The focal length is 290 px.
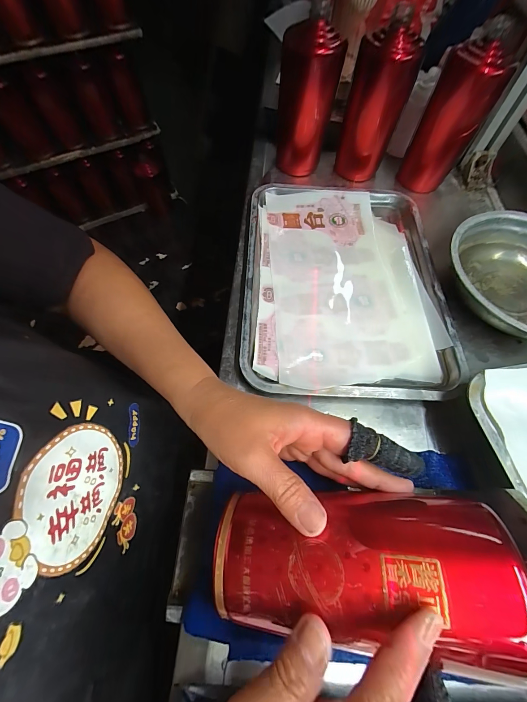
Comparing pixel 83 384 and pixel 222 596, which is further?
pixel 83 384

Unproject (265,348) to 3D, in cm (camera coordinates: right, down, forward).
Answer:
(0.3, -0.4, 33.8)

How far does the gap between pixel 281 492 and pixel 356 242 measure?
1.250 feet

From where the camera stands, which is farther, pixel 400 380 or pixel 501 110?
pixel 501 110

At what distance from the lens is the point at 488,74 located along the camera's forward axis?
1.212 ft

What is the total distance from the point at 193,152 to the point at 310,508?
1.222 metres

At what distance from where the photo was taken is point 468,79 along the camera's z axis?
1.277ft

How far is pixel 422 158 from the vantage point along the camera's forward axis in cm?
48.7

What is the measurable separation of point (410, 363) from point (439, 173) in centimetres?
37.0

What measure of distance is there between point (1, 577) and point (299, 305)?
338 millimetres

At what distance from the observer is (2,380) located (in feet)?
0.521

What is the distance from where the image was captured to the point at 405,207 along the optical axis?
45.9 cm

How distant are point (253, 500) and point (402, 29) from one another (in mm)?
565

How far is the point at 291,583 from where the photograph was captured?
0.542 ft

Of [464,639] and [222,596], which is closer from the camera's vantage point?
[464,639]

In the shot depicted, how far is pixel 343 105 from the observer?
580 millimetres

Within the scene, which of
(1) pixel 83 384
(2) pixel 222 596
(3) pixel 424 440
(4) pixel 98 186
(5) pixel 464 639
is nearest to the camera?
(5) pixel 464 639

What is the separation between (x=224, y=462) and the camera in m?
0.186

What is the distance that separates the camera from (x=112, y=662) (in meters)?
0.228

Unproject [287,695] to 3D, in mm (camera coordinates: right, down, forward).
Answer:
(11, 158, 138)

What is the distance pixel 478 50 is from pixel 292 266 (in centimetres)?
36.3

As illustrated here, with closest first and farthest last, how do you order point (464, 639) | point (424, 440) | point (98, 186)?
point (464, 639), point (424, 440), point (98, 186)

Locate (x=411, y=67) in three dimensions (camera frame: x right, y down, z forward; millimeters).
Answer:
(197, -380, 377)
